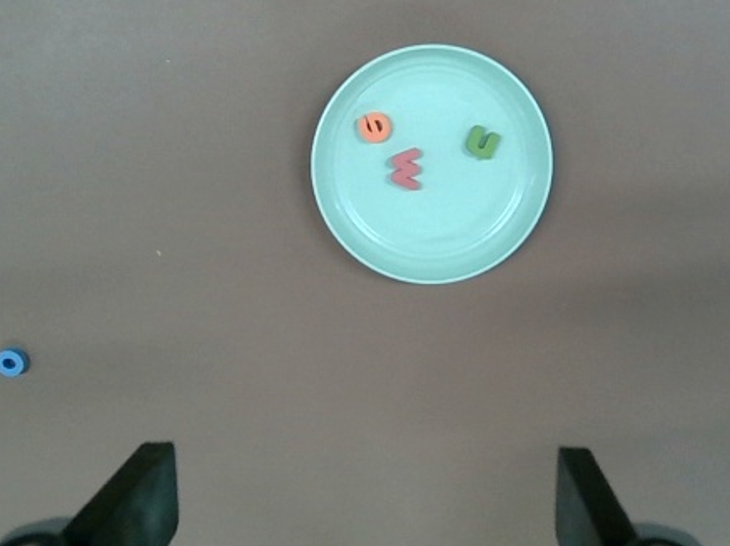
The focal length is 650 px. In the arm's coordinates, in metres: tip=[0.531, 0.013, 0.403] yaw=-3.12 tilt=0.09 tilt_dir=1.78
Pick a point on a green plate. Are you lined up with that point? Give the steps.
Green plate: pixel (446, 232)
Spot straight below the gripper: (390, 202)
Error right in the picture ≈ 0.048 m
Error up in the picture ≈ -0.028 m
Picture right, in the arm's axes = (cos(yaw), sin(yaw)) = (cos(-3.12), sin(-3.12)) = (-1.000, -0.022)
Picture up, in the arm's axes = (-sin(yaw), cos(yaw)) = (0.022, -1.000)
Move = error right × picture right + error up × picture up = 0.048 × (-1.000, -0.022) + (-0.028) × (0.022, -1.000) = (-0.049, 0.027) m
New position = tip + move = (0.531, 0.013) + (-0.049, 0.027) = (0.482, 0.040) m
Length of the move = √((-0.049)² + 0.027²) = 0.056 m
Lined up (within 0.02 m)? 0.056 ≥ 0.02, so no
